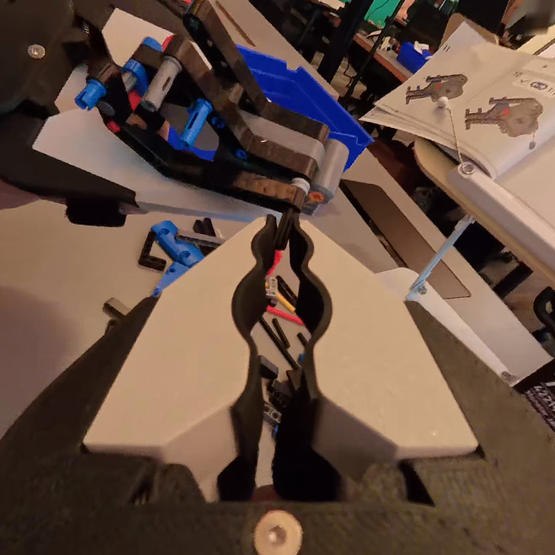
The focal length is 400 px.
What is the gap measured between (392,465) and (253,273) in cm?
5.4

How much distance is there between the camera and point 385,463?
65mm

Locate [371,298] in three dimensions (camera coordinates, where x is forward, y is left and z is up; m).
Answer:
(0.094, -0.022, -0.004)

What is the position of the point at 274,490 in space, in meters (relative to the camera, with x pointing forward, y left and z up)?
(0.266, 0.002, -0.134)

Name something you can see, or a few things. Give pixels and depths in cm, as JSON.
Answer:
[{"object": "blue bin", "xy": [301, 94], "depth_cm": 62.8}, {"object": "small black pin", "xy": [286, 225], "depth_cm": 13.0}]

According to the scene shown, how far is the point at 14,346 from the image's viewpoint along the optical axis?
10.29 inches

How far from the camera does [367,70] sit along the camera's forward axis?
8.703 feet

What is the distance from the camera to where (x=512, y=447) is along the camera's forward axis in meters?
0.065

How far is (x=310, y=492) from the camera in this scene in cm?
25.7

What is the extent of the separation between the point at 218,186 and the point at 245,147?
1.9 centimetres

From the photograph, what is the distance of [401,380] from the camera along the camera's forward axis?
75mm

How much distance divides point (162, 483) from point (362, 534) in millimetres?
28

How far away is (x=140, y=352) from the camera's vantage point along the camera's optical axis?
3.18 inches

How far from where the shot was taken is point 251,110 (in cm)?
15.2
